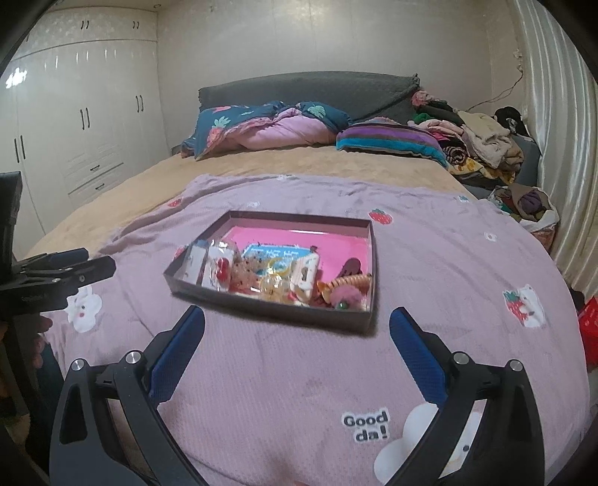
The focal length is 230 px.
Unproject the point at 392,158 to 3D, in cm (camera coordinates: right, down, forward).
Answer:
(48.1, -44.0, 102.8)

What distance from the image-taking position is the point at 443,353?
0.065 meters

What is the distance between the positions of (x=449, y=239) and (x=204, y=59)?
287.3 centimetres

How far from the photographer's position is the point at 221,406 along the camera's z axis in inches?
7.32

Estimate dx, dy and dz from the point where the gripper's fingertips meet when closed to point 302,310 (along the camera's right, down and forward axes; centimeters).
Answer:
(0.5, 3.9, 13.1)

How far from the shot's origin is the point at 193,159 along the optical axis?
138.0 centimetres

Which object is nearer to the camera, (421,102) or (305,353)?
(305,353)

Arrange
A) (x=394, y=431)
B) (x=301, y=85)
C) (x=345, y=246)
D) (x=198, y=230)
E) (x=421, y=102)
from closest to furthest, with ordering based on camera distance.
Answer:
(x=394, y=431) < (x=345, y=246) < (x=198, y=230) < (x=421, y=102) < (x=301, y=85)

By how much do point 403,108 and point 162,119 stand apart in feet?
9.219

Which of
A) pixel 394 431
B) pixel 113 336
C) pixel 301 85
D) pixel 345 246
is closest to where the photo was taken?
pixel 394 431

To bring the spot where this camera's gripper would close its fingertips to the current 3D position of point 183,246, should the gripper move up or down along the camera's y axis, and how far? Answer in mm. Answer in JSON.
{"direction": "up", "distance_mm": 35}

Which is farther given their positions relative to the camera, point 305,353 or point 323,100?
point 323,100

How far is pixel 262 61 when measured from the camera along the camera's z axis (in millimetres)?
1776

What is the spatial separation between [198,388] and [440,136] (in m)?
1.764

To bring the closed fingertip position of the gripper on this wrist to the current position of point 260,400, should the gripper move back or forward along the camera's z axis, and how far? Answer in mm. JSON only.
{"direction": "forward", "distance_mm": 66}

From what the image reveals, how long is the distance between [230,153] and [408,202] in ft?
3.880

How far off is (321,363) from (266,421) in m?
0.089

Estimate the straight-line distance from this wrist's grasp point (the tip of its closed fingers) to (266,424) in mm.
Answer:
148

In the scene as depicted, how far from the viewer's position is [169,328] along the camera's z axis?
26.8 cm

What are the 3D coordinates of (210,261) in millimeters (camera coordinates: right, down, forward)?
(-131, 23, 330)

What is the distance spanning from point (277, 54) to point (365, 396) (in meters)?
2.593

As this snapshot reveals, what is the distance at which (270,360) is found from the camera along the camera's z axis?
0.771 feet

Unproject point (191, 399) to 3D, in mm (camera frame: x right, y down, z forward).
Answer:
(-114, 166, 188)

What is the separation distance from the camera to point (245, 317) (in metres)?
0.287

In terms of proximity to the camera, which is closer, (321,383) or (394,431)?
(394,431)

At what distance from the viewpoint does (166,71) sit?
1893 mm

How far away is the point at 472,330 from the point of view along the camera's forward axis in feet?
0.735
